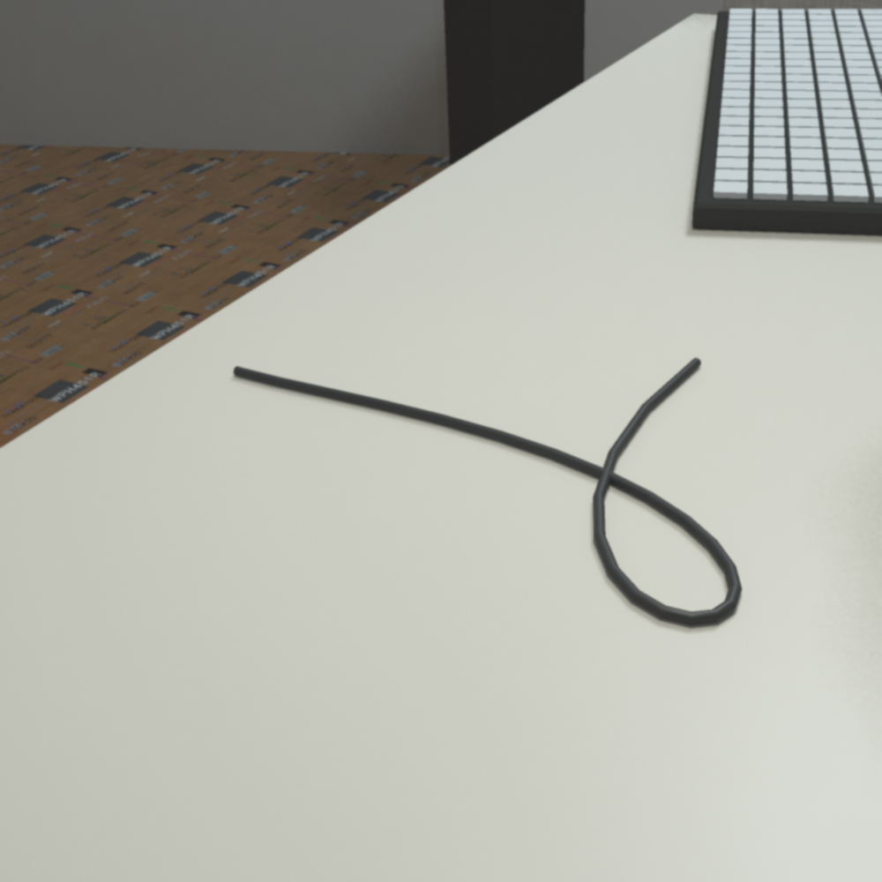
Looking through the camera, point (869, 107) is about 772 millimetres away.
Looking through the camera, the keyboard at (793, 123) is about 750 millimetres away.
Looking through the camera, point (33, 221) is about 3518 millimetres away.
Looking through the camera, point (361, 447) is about 485 millimetres away.
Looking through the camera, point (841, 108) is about 773 millimetres away.
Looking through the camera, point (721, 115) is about 770 millimetres away.
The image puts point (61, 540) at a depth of 440 millimetres.
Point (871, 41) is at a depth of 905 millimetres.
